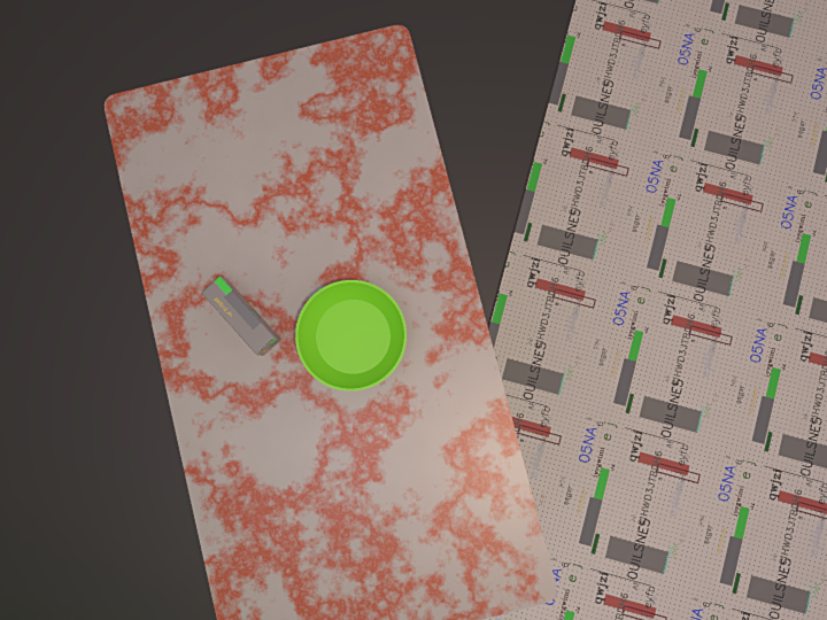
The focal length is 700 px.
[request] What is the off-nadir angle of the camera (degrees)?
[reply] 5°
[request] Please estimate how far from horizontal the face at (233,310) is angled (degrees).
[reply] 0°
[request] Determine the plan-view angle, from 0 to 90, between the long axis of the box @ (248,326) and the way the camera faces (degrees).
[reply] 40°
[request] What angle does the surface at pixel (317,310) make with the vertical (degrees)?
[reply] 35°
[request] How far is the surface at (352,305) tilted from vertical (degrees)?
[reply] 88°
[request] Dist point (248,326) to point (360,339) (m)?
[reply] 0.09 meters
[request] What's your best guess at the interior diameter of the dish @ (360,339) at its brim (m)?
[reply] 0.08 meters
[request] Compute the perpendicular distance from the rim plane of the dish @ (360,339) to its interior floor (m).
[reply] 0.02 meters
